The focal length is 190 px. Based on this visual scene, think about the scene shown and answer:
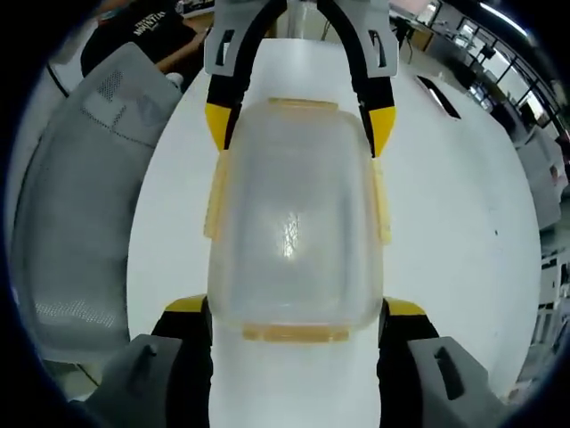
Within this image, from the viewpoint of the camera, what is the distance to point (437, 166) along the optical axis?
220 mm

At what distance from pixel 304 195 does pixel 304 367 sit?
17.2cm

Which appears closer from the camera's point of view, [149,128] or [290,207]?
[290,207]

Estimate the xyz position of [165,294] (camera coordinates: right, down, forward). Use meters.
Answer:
(-0.135, 0.082, 0.156)

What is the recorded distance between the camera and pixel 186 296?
0.158m

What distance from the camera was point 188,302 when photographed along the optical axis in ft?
0.360

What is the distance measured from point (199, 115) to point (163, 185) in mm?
119

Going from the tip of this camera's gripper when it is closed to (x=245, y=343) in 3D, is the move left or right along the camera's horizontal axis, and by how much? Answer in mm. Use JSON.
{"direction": "left", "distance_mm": 56}

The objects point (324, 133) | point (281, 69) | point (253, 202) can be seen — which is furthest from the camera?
point (281, 69)

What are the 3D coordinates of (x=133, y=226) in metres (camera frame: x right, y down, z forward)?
(-0.199, 0.012, 0.174)

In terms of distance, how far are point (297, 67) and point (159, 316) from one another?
1.426 feet

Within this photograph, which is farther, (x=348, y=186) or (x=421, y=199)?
(x=421, y=199)

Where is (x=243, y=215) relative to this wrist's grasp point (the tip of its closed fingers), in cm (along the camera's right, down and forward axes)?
(-5.5, -5.7, 3.7)

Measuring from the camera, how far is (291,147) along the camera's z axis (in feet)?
0.614

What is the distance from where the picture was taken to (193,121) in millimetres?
221

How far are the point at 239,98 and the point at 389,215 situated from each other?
185 mm

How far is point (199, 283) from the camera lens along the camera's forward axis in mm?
163

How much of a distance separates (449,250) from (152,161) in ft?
1.375

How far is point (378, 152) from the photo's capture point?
4.96 inches

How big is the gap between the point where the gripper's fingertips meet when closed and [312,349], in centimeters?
7.6

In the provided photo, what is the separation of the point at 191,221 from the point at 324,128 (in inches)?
6.98

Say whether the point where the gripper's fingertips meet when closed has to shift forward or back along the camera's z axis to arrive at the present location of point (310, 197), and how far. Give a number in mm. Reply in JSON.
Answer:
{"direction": "forward", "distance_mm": 46}

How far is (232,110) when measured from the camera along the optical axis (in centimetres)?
10.9

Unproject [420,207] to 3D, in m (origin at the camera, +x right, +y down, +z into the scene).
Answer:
(0.161, -0.013, 0.197)

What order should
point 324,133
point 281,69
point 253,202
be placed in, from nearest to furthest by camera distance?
point 253,202, point 324,133, point 281,69

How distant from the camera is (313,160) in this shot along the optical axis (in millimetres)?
184
